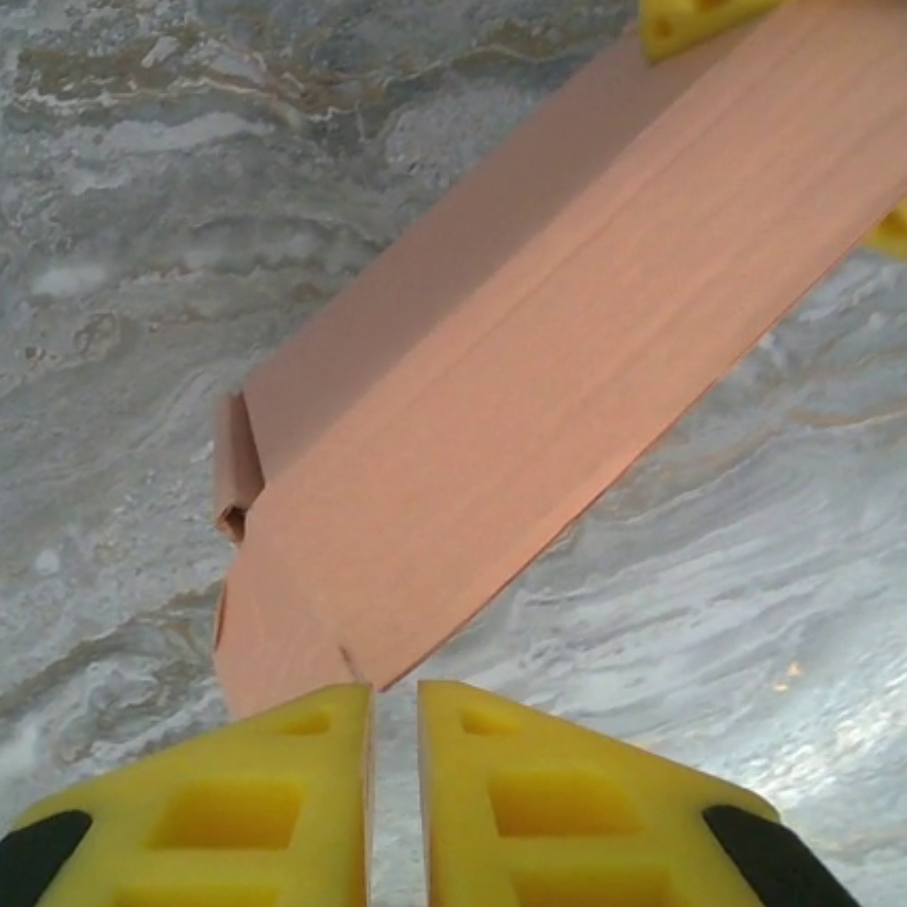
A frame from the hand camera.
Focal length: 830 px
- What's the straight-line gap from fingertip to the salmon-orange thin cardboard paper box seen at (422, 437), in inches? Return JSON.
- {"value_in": 1.7}
